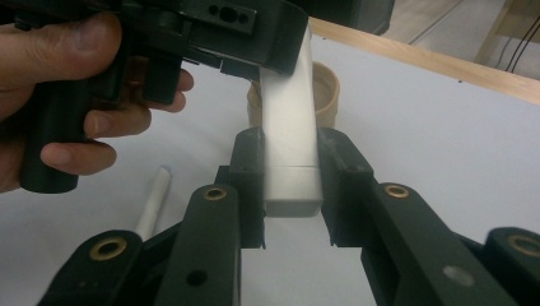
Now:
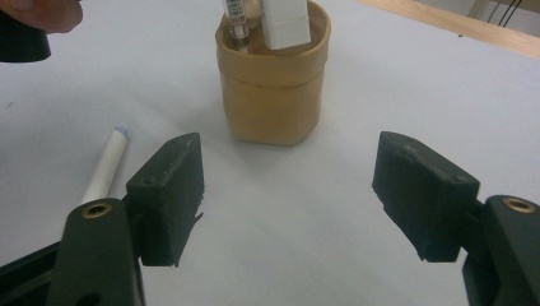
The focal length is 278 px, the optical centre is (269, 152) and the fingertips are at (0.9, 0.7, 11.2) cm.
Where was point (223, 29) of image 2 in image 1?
[253, 91]
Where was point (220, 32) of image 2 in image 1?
[251, 93]
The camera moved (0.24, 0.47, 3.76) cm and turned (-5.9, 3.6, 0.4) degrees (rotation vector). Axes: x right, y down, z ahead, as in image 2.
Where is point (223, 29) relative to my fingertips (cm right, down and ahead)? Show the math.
In image 1: (253, 91)
Lens distortion: small
With the camera's turn undone = (253, 91) rotated by (5.9, -3.6, -0.4) degrees = (234, 60)
Parallax in y = 60 - 29 = 31 px
Pixels from centre = 60 - 152 = -92 px
Depth = (focal length · move down - pixels from centre · move ahead) / parallax = (278 · 0.47 - (-92) · 3.76) / 31 = (130.66 - (-345.92)) / 31 = 476.58 / 31 = 15.4 cm
Right of the camera = (x - centre x) · depth / focal length = (223 - 269) · 15.4 / 278 = -2.5 cm
Down from the camera = (y - centre y) · depth / focal length = (29 - 152) · 15.4 / 278 = -6.8 cm
From the fingertips = (right, down, depth) - fingertips = (-2.5, -6.8, 15.4) - (0.9, 0.7, 11.2) = (-3.4, -7.5, 4.2) cm
Would the fingertips close on that exact spot? no
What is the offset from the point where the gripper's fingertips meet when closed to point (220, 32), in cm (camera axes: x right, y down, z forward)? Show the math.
In image 1: (251, 93)
Lens distortion: small
With the camera's turn undone = (251, 93) rotated by (5.9, -3.6, -0.4) degrees = (232, 62)
Parallax in y = 62 - 32 = 30 px
Pixels from centre = 62 - 152 = -90 px
Depth = (focal length · move down - pixels from centre · move ahead) / parallax = (278 · 0.47 - (-90) · 3.76) / 30 = (130.66 - (-338.4)) / 30 = 469.06 / 30 = 15.6 cm
Right of the camera = (x - centre x) · depth / focal length = (220 - 269) · 15.6 / 278 = -2.7 cm
Down from the camera = (y - centre y) · depth / focal length = (32 - 152) · 15.6 / 278 = -6.7 cm
From the fingertips = (right, down, depth) - fingertips = (-2.7, -6.7, 15.6) - (0.9, 0.7, 11.2) = (-3.6, -7.4, 4.4) cm
Would the fingertips close on that exact spot? no
